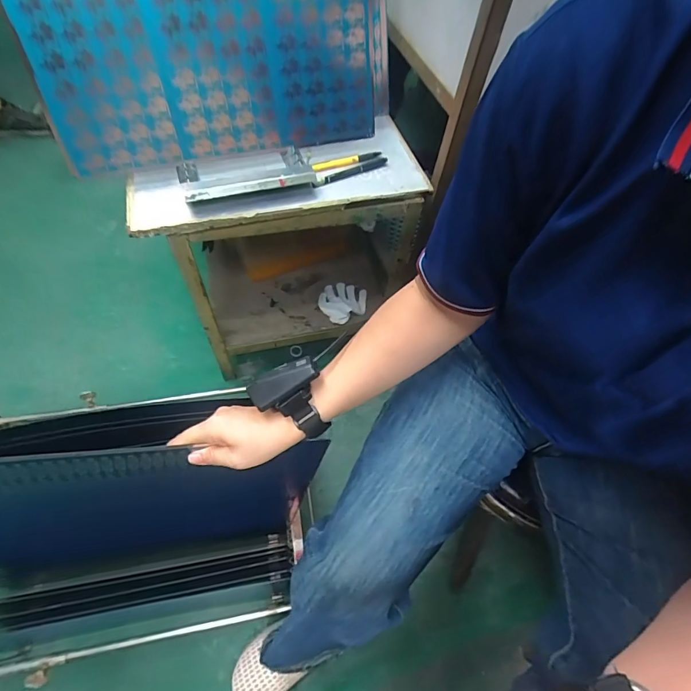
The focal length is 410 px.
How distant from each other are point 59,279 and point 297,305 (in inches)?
29.82

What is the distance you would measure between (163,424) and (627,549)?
58.7cm

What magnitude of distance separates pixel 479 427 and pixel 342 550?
20.1 centimetres

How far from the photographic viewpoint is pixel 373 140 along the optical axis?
698mm

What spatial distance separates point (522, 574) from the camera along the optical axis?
2.745 ft

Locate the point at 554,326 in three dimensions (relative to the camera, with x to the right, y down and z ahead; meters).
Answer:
(0.149, -0.014, 0.292)

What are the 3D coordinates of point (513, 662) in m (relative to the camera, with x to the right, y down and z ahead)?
(0.305, 0.575, 0.741)

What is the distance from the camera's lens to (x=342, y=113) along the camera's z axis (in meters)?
0.654

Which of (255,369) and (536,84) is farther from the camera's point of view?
(255,369)

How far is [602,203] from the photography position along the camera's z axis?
218 mm

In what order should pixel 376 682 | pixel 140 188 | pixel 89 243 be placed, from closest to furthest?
pixel 140 188 < pixel 376 682 < pixel 89 243

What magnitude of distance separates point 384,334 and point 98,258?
1.144 m

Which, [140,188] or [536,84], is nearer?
[536,84]

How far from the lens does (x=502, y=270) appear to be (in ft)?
0.981

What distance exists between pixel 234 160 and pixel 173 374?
57.1 centimetres

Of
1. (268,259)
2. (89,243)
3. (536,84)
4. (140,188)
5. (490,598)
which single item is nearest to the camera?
(536,84)

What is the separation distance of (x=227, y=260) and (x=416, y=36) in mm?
554

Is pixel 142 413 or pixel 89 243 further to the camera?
pixel 89 243

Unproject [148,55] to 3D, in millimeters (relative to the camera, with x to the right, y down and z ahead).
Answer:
(-272, -399, 564)

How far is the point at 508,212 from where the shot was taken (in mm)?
265

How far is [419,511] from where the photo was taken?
1.401 ft

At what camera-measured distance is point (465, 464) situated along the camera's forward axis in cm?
45.6

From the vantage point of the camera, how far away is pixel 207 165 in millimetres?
635
